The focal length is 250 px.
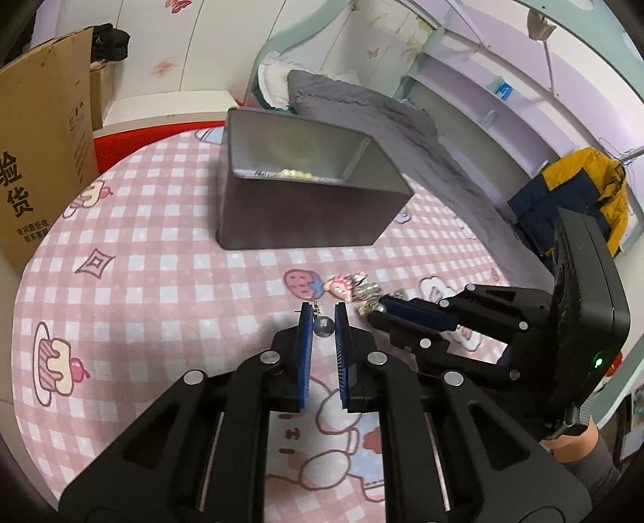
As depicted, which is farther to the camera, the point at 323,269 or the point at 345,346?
the point at 323,269

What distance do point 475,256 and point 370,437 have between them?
0.28 m

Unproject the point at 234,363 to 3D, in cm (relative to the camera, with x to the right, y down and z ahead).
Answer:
(-5.1, 6.5, 12.5)

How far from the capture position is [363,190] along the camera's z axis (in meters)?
0.16

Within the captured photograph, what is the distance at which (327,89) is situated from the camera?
1.03m

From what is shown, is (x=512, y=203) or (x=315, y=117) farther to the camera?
(x=512, y=203)

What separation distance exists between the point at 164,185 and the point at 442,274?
0.943ft

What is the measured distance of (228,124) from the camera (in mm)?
148

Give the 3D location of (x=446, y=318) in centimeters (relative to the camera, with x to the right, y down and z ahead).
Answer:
(8.2, 4.7, 14.8)

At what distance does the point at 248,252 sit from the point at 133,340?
4.00 inches

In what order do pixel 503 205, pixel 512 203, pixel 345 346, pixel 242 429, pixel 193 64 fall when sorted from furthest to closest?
pixel 503 205 → pixel 512 203 → pixel 193 64 → pixel 345 346 → pixel 242 429

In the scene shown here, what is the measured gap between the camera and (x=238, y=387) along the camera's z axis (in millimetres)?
63

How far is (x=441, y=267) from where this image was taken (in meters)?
0.26

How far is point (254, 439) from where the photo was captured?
4.5 cm

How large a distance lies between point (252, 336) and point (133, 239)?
0.358 ft

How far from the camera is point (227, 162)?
0.13 m

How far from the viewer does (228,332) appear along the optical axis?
0.442 feet

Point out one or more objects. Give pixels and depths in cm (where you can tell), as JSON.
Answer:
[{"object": "pink checked table cover", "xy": [160, 241], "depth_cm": 14.9}, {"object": "pearl earring", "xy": [323, 327], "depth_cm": 12.7}, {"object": "dark rectangular tin", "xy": [305, 200], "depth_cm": 15.3}, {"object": "cardboard box", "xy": [44, 153]}]
